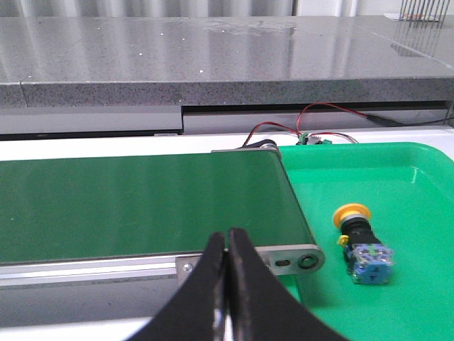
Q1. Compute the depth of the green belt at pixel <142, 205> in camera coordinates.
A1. Approximately 0.310 metres.

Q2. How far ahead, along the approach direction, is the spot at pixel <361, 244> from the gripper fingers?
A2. 0.170 metres more.

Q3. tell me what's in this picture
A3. a dark green panel with metal edging sits next to a bright green surface holding a small yellow, black and bluish-grey part, with red and black wires and a speckled grey slab behind, and the dark gripper at the bottom.

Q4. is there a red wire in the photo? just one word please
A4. yes

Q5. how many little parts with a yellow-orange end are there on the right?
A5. there's one of them.

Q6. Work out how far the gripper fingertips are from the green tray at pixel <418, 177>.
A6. It measures 0.410 metres.

